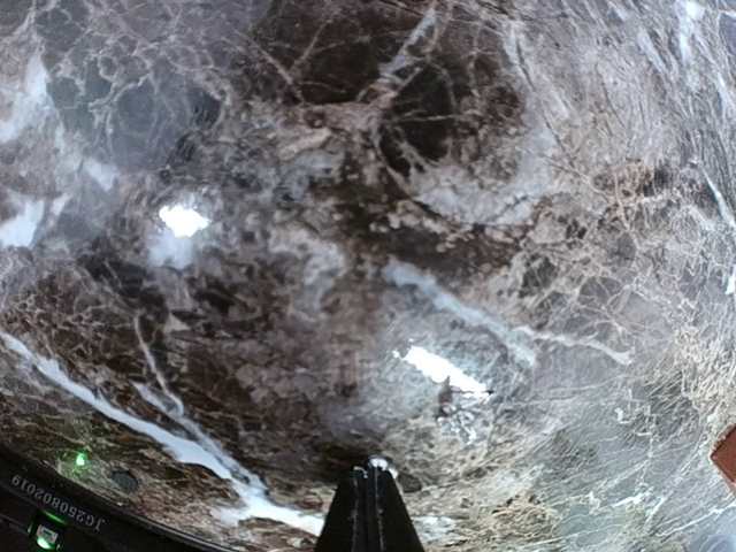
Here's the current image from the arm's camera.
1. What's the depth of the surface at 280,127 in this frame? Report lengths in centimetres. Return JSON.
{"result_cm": 6.1}
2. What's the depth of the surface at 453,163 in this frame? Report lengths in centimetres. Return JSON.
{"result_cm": 6.8}
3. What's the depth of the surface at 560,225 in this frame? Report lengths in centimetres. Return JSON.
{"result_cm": 7.5}
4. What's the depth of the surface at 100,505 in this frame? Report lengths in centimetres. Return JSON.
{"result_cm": 9.6}
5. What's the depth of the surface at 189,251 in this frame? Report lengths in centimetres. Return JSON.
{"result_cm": 6.7}
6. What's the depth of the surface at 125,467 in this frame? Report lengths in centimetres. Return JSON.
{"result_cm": 8.7}
